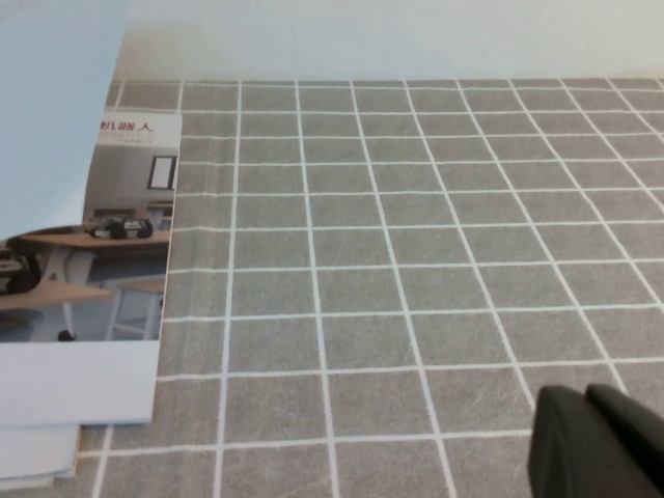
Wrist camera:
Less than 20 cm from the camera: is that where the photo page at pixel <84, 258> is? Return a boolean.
false

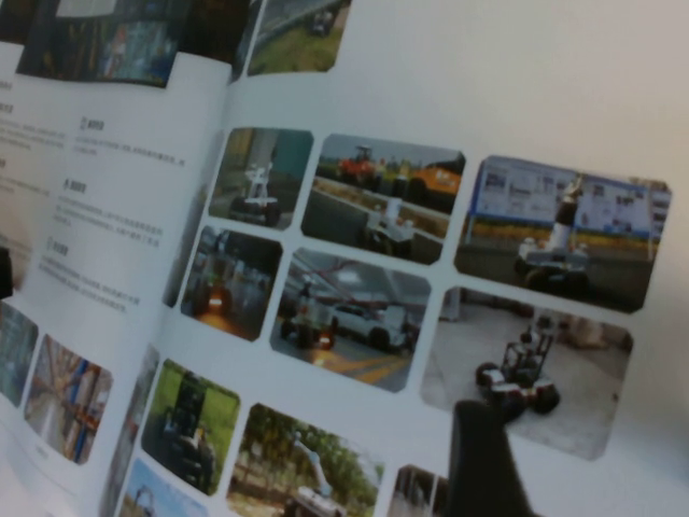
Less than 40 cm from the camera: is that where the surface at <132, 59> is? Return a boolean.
true

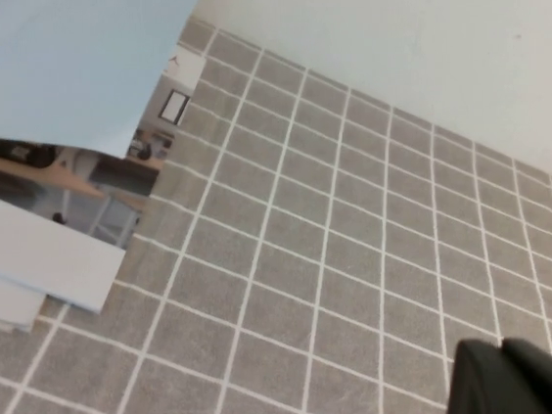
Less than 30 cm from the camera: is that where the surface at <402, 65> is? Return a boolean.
false

